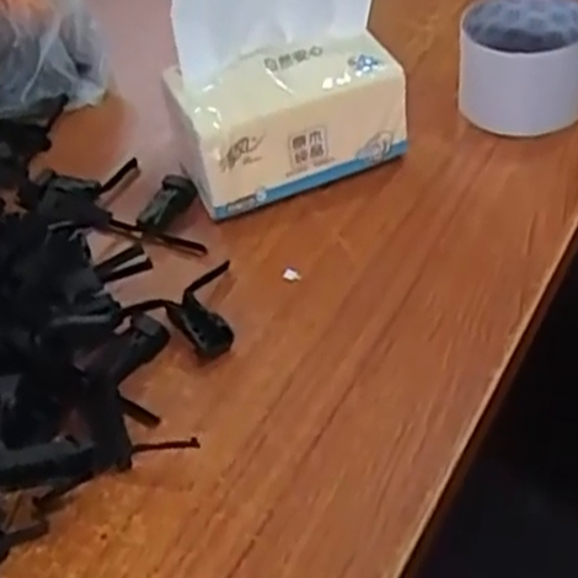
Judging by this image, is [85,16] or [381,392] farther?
[85,16]

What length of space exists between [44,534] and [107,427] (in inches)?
2.25

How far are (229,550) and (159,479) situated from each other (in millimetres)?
53

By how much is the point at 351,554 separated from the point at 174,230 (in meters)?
0.235

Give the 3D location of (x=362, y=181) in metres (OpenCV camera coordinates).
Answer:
(0.047, -0.069, 0.555)

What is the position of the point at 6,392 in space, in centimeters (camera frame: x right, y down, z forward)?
(-13.4, 4.9, 41.4)

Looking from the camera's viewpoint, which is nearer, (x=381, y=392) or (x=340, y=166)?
(x=381, y=392)

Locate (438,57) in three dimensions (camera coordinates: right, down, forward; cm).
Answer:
(11.0, -17.1, 64.0)

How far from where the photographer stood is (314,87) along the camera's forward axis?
1.681 feet

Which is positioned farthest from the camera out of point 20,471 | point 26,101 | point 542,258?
point 26,101

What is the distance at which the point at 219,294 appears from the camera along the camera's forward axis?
1.650 feet

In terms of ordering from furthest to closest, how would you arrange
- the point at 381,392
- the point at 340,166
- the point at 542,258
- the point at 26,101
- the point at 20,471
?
the point at 26,101
the point at 340,166
the point at 542,258
the point at 381,392
the point at 20,471

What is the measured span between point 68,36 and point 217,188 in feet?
0.713

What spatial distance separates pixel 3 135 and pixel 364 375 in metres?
0.316

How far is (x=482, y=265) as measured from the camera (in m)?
0.489

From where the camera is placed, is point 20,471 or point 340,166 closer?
point 20,471

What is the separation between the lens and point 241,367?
1.508 feet

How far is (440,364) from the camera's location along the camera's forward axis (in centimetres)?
44.5

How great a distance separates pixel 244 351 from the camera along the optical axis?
468 millimetres

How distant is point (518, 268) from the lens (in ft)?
1.598

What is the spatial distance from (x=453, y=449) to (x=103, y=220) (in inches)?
10.26

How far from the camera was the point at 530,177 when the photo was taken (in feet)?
1.747

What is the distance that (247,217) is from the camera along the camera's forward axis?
542 mm
